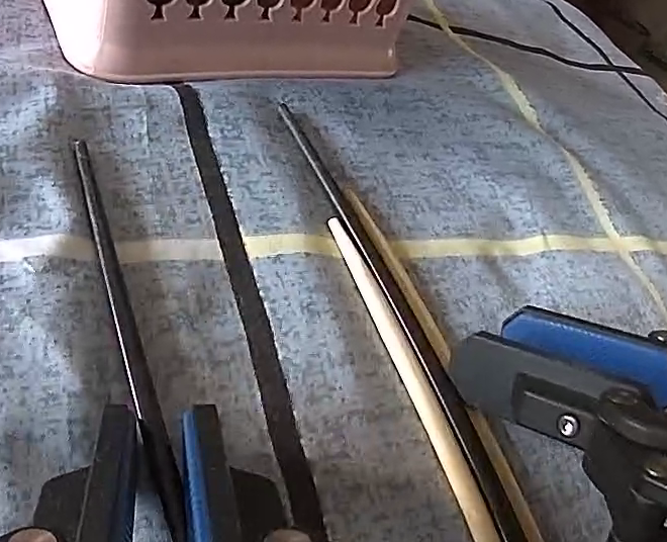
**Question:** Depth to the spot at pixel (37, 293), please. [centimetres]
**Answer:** 13.1 centimeters

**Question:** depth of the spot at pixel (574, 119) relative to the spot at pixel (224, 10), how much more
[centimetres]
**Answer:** 10.0 centimeters

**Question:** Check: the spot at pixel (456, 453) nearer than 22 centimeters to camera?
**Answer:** yes

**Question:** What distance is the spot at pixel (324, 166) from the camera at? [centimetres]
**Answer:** 20.0 centimeters

